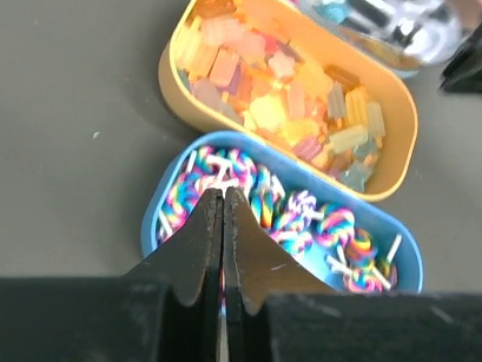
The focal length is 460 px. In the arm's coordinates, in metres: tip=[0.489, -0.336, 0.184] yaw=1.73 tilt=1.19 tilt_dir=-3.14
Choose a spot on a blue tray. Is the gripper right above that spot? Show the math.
Blue tray: pixel (372, 219)
Where the gripper would land: (145, 235)
Gap right in the image ≈ 0.157 m
Gap up in the image ≈ 0.013 m
Image right, in the arm's axes = (cos(yaw), sin(yaw)) = (cos(1.73), sin(1.73)) = (-0.159, 0.987)
Image up, in the arm's axes = (-sin(yaw), cos(yaw)) = (-0.987, -0.159)
Move = gap right * image right + gap up * image up = 0.157 * (-0.159, 0.987) + 0.013 * (-0.987, -0.159) = (-0.038, 0.153) m
Target = tip + move = (0.489, -0.336) + (-0.038, 0.153) = (0.451, -0.183) m
Length of the move = sqrt((-0.038)^2 + 0.153^2) = 0.158 m
Lined up (within 0.02 m)? 0.158 >= 0.02, so no
